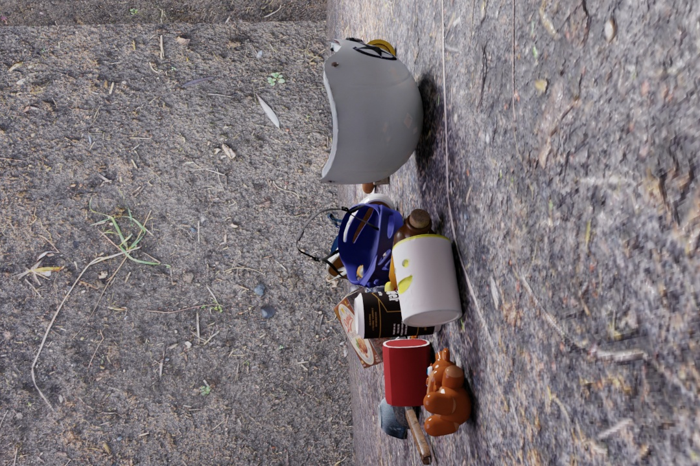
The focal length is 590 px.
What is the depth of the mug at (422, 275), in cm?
80.6
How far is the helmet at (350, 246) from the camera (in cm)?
115.8
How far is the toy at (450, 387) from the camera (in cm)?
79.2
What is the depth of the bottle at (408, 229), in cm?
92.2
